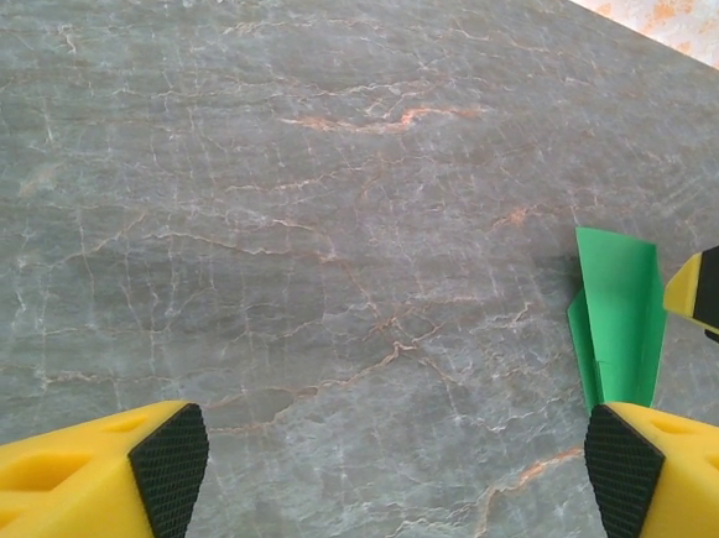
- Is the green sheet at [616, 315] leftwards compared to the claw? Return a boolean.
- false
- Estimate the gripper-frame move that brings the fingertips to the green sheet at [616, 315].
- right by 15.7 cm; down by 12.4 cm; forward by 22.3 cm
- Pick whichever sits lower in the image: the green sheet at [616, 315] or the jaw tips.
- the jaw tips
